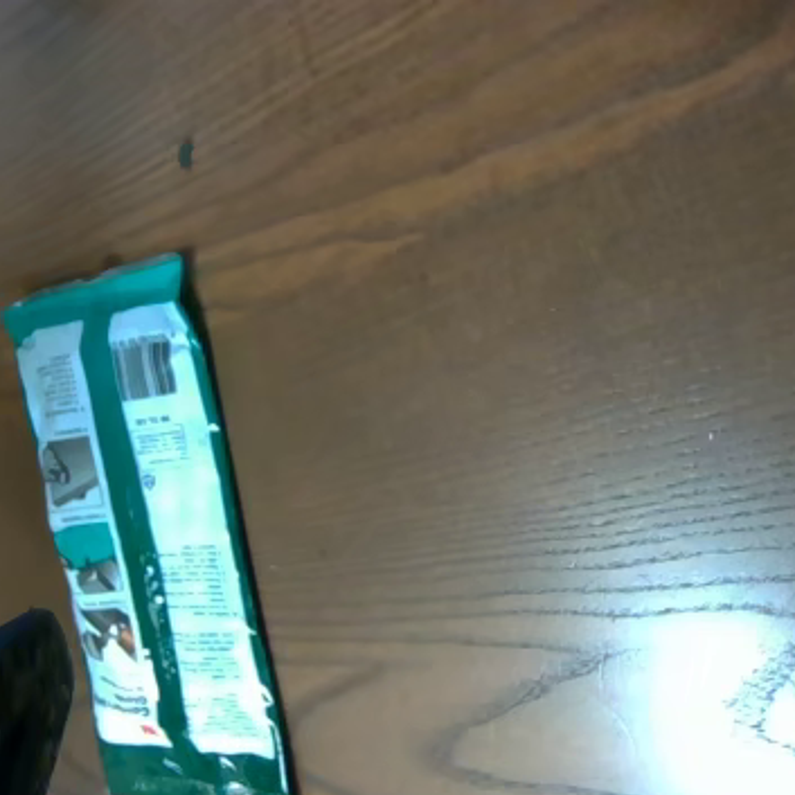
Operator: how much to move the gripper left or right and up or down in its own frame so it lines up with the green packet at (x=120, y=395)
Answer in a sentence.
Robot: The alignment correction needed for the green packet at (x=120, y=395) in the tool frame is 16.0 centimeters left and 8.3 centimeters down.
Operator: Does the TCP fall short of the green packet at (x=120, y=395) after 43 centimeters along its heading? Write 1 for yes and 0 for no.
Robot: 0
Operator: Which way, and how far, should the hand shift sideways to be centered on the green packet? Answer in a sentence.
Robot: In the left-right direction, the green packet is displaced from the claw by 16.0 centimeters left.
